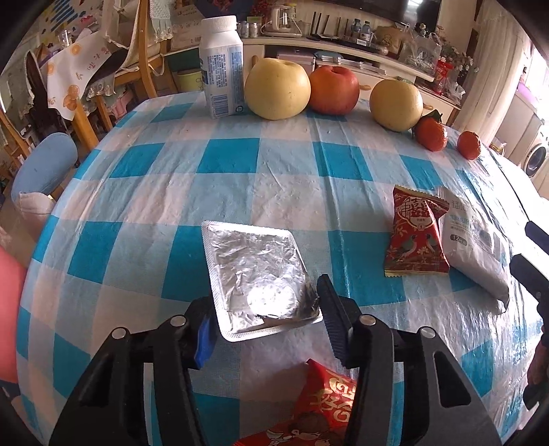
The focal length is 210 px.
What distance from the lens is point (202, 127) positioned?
0.224 m

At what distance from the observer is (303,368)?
0.100 metres

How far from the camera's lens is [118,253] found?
13.1cm

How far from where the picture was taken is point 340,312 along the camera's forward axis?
0.082m

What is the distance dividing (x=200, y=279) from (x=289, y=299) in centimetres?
6.0

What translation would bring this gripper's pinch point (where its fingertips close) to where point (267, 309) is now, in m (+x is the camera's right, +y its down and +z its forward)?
(-0.004, 0.004, -0.035)

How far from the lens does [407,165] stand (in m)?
0.205

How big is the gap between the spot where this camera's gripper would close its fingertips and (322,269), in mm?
31

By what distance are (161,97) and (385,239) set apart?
416 millimetres

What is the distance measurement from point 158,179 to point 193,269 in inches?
4.00

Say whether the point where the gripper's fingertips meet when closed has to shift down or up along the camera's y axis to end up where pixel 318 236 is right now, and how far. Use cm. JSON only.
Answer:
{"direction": "up", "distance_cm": 2.8}

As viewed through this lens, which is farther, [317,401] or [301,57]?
[301,57]

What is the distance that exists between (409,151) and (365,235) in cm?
16.4

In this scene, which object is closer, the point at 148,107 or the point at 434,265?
the point at 434,265

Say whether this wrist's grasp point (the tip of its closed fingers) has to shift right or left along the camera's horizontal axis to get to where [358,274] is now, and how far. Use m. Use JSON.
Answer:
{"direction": "right", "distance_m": 0.056}

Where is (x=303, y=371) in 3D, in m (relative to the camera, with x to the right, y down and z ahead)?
(0.015, 0.082, 0.099)

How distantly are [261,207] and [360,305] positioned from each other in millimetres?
100

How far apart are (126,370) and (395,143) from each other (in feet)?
1.037

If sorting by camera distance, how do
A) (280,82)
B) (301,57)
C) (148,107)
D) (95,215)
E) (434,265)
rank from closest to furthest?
1. (434,265)
2. (95,215)
3. (280,82)
4. (148,107)
5. (301,57)

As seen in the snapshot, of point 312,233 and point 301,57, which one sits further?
point 301,57

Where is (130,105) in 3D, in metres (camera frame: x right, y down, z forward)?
(-1.165, -0.976, 1.186)

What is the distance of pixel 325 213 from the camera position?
15.9 cm

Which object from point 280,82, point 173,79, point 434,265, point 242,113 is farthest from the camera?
point 173,79

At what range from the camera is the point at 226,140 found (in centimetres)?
20.8

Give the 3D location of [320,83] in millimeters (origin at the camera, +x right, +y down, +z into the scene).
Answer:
(54, -176, 212)

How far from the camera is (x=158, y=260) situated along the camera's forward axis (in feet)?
0.431

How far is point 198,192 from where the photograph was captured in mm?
166
